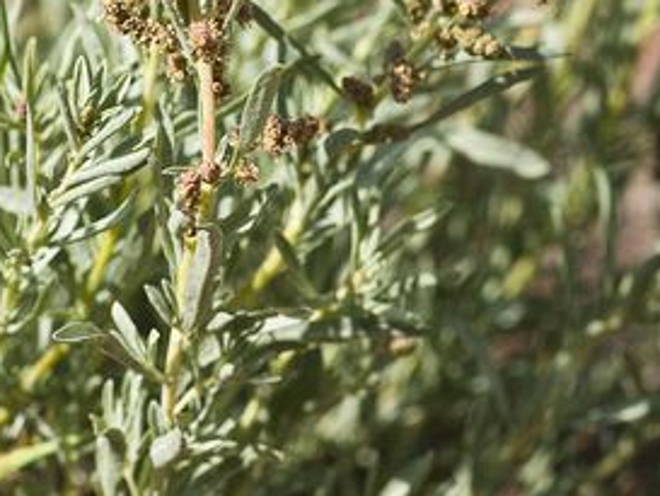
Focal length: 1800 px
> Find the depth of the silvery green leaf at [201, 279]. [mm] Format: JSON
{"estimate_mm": 415}
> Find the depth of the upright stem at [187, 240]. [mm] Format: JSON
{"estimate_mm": 422}
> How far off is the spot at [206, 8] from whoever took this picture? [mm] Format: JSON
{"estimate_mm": 415}
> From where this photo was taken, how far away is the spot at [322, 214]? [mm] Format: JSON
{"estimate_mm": 493}
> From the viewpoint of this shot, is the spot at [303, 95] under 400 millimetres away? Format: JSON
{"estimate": false}
